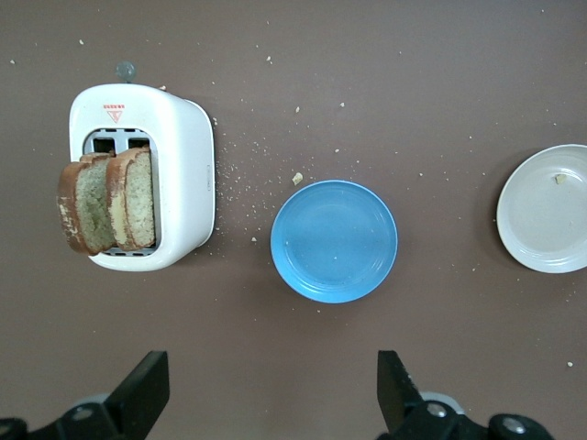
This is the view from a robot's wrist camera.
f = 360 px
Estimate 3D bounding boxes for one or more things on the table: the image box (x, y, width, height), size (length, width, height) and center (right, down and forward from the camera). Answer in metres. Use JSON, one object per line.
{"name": "blue plate", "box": [271, 181, 127, 122], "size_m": [0.193, 0.190, 0.019], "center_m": [0.063, 0.035, 0.567]}

